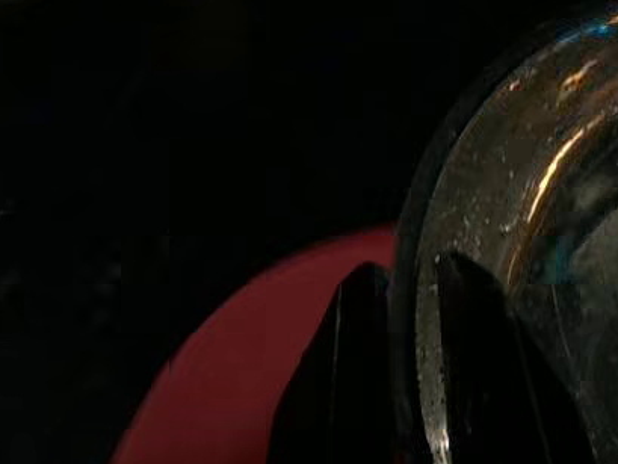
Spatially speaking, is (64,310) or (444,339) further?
(64,310)

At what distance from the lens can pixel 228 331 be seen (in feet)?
0.657

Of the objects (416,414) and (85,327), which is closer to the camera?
(416,414)

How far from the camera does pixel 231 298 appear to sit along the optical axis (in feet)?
0.675

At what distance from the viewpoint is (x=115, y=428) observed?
0.184 metres

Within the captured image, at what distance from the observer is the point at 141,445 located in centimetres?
18.0

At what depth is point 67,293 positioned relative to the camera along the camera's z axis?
0.683 ft

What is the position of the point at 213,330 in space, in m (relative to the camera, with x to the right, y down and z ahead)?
(-0.030, 0.031, 0.199)

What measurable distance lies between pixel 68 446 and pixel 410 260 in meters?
0.128

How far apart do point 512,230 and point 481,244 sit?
1.2 centimetres

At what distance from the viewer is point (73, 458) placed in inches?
7.04

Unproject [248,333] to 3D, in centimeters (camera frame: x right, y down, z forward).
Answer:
(-1.9, 3.2, 20.1)

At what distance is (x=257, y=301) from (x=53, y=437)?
0.070 metres

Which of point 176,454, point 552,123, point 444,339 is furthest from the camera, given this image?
point 176,454

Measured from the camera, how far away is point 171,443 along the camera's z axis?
18.2 centimetres

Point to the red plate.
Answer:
(236,423)

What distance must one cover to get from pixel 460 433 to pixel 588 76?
9.2 cm

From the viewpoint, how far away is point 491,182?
0.125 m
